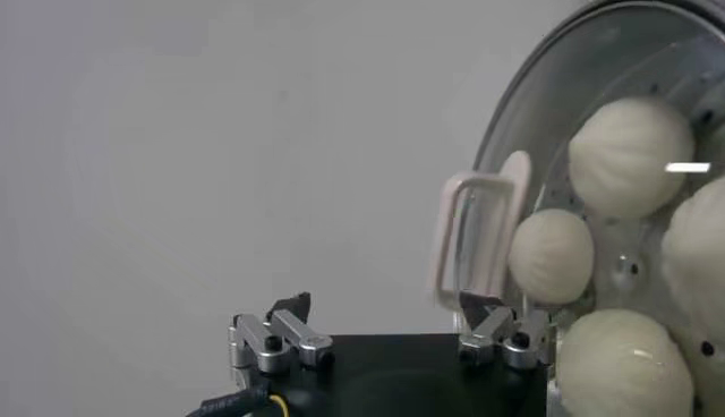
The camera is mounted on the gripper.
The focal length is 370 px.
Could you figure out which of pixel x=646, y=124 and pixel x=341, y=255 is farther away?
pixel x=341, y=255
Report the depth value at pixel x=625, y=39. [inches] No need to be exact.
10
Check if pixel x=666, y=337 is closer to camera than pixel x=292, y=184. True or false?
True.
Looking at this photo, is pixel x=642, y=247 or pixel x=381, y=43 farther from where the picture was taken?
pixel x=381, y=43
